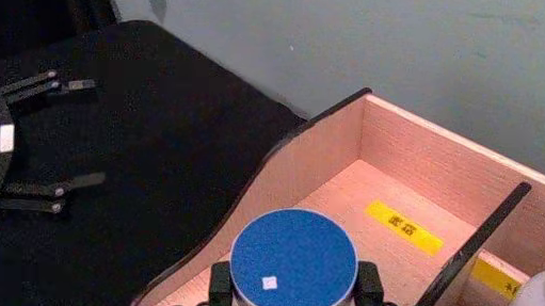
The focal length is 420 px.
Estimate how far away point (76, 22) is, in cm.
82.0
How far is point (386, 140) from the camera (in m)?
0.27
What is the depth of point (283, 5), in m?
0.43
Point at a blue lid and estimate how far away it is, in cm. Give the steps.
Pixel: (290, 263)
Edge pixels: (229, 263), (357, 263)
Apparent span = 357 − 229 = 128 px
Physical span ≈ 4.4 cm
Distance from the camera = focal length × physical span / apparent span = 420 × 4.4 / 128 = 14.4 cm
